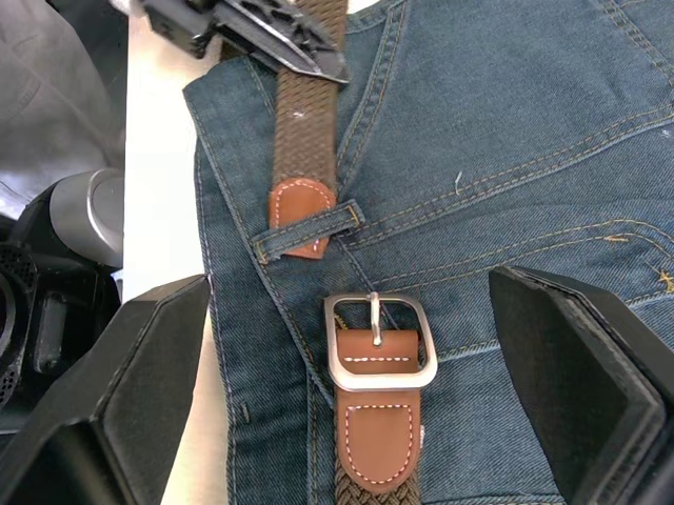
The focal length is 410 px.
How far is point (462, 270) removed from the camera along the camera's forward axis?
17.3cm

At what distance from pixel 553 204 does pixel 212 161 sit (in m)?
0.155

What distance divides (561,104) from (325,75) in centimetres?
11.3

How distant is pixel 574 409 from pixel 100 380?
2.94 inches

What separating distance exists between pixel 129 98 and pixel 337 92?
119 millimetres

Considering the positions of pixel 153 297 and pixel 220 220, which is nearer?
pixel 153 297

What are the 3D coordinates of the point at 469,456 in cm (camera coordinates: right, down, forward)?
(4.6, 7.3, 14.6)

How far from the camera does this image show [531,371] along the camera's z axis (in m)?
0.081

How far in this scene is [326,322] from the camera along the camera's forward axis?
6.01 inches

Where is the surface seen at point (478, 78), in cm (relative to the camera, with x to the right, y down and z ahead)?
(6.9, -8.5, 20.3)

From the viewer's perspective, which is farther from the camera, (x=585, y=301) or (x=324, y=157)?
(x=324, y=157)

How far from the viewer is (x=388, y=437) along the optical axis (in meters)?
0.140

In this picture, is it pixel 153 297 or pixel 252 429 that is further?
pixel 252 429

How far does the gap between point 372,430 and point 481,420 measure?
0.043 m

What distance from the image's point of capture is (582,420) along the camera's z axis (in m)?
0.066

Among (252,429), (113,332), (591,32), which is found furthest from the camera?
(591,32)

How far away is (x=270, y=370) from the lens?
0.531 ft

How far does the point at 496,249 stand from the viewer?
17.5 centimetres

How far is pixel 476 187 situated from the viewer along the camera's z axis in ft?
0.605

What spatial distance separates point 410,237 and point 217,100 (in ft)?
0.385

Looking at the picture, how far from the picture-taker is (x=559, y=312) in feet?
0.233

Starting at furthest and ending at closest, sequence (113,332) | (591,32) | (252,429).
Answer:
1. (591,32)
2. (252,429)
3. (113,332)

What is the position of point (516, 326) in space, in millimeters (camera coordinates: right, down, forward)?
(38, 16, 87)
